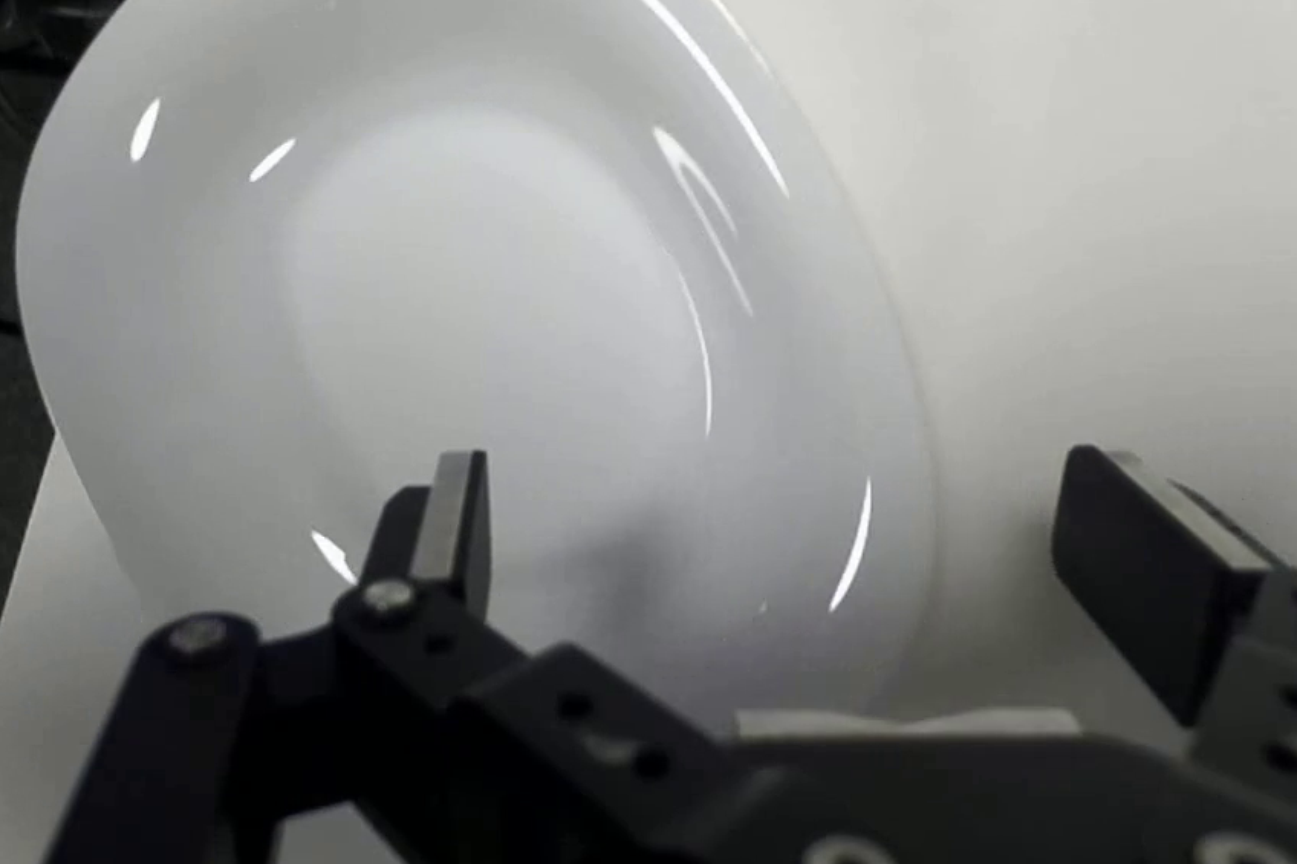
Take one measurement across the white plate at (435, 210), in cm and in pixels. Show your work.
Physical size: about 21.8 cm
Opposite edges: (32, 170), (903, 350)
Apparent size = sqrt((903 - 32)^2 + (350 - 170)^2) = 889 px
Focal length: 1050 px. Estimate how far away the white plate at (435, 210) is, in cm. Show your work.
Depth = focal length * physical size / apparent size = 1050 * 21.8 / 889 = 25.7 cm
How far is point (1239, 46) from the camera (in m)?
0.181
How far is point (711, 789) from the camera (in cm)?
7.9
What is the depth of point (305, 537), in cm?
29.7
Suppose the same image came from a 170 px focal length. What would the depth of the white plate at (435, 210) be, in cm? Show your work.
Depth = focal length * physical size / apparent size = 170 * 21.8 / 889 = 4.2 cm
